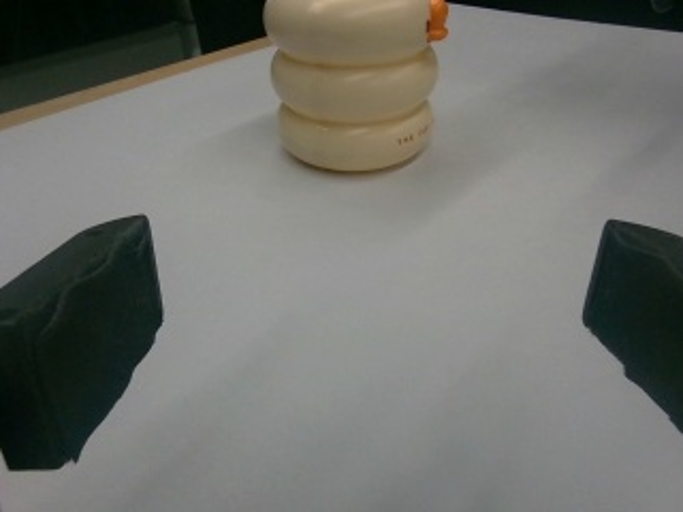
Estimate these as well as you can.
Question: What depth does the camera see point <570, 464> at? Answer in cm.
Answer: It's 14.7 centimeters away.

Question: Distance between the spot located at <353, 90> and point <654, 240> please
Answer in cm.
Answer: About 20.5 centimeters, straight-line.

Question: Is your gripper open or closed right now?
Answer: It's open.

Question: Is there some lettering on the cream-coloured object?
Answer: Yes, near its base.

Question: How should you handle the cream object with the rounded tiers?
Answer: Grip its sides gently and evenly.

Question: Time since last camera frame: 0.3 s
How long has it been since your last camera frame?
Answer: 0.3 seconds

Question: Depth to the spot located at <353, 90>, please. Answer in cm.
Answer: Looks like 25.6 centimeters.

